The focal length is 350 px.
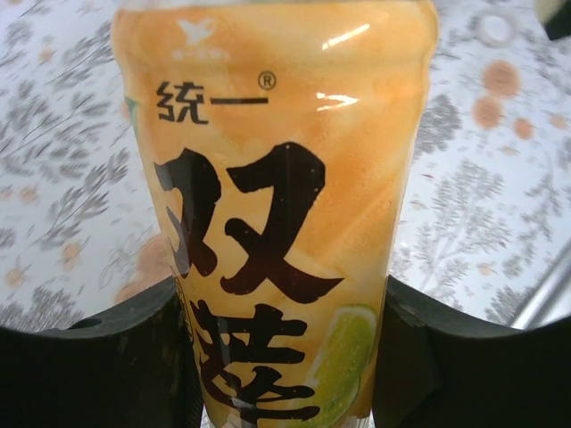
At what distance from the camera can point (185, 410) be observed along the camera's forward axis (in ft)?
0.308

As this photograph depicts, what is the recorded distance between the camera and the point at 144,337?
0.071 m

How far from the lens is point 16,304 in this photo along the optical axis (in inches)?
11.01

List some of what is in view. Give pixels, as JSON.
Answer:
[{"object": "amber-yellow transparent plastic bottle", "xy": [277, 178]}]

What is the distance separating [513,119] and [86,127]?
15.90 inches

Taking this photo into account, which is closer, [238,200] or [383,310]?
[238,200]

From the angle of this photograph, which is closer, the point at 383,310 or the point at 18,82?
the point at 383,310

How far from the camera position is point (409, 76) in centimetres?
6.3

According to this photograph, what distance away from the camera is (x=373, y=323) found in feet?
0.285

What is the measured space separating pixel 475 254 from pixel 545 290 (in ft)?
0.235

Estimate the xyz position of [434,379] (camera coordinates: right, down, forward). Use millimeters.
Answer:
(29, 31, 65)

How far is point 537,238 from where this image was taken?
12.61 inches

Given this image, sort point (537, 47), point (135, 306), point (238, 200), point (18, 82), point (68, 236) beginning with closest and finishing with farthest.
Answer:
point (238, 200) < point (135, 306) < point (68, 236) < point (18, 82) < point (537, 47)

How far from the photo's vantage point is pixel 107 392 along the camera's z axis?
58mm

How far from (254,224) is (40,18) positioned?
391mm

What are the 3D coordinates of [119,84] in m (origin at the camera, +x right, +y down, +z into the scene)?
(-0.149, -0.120, 0.319)

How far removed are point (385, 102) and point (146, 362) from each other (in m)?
0.069

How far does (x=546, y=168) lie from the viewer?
1.094 ft
